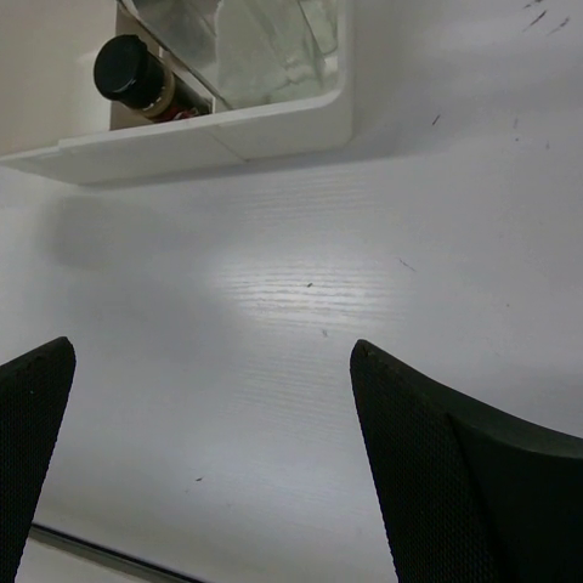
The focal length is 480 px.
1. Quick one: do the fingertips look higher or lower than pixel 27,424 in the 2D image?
Higher
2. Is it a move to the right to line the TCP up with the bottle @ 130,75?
No
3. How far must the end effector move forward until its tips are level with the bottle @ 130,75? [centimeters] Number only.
20.2
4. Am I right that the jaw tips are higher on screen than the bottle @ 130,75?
No
